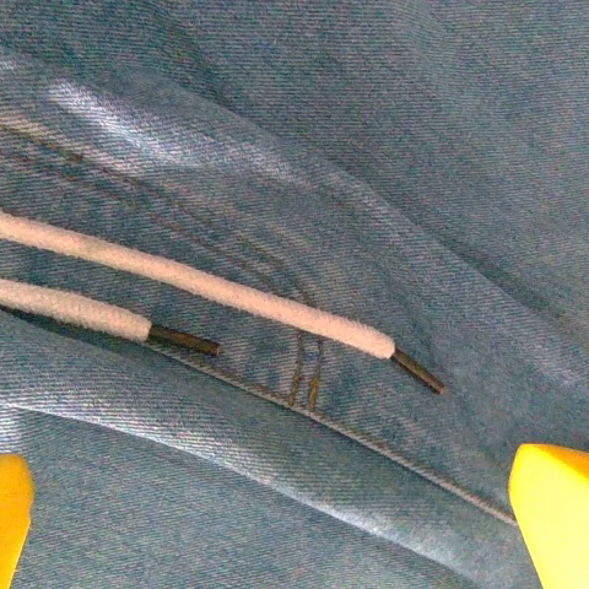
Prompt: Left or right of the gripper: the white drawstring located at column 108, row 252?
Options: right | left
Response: left

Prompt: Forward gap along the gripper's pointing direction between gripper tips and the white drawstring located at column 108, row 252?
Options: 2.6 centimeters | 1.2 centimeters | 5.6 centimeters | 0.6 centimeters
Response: 5.6 centimeters

